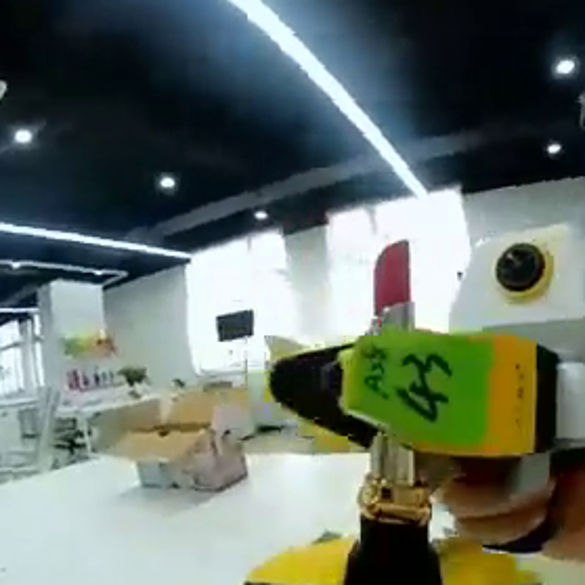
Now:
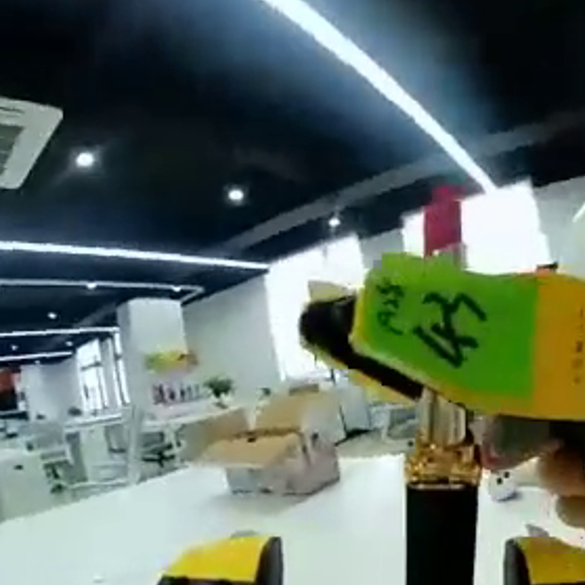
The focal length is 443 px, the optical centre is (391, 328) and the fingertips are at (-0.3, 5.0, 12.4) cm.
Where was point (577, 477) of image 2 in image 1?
[489, 500]
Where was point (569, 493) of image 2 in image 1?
[474, 514]
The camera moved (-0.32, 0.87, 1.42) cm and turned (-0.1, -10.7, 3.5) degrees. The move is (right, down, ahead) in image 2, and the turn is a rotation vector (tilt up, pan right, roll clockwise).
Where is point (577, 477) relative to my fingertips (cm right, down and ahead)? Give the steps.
Match in image 1: (489, 500)
Lens distortion: too large to triangulate
Depth: about 16.0 cm
Right of the camera: about 7.5 cm
Down from the camera: about 6.0 cm
From the fingertips = (right, down, depth) - fingertips = (7.5, 6.0, 16.0) - (-0.3, 5.0, 12.4) = (7.8, 1.0, 3.6) cm
Would closing now pinch that exact spot? no
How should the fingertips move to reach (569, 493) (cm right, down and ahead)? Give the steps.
Match in image 1: (474, 514)
Lens distortion: too large to triangulate
Depth: about 16.7 cm
Right of the camera: about 7.5 cm
Down from the camera: about 7.0 cm
From the fingertips = (right, down, depth) - fingertips = (7.5, 7.0, 16.7) - (-0.3, 5.0, 12.4) = (7.8, 2.0, 4.3) cm
Would closing now pinch that exact spot? no
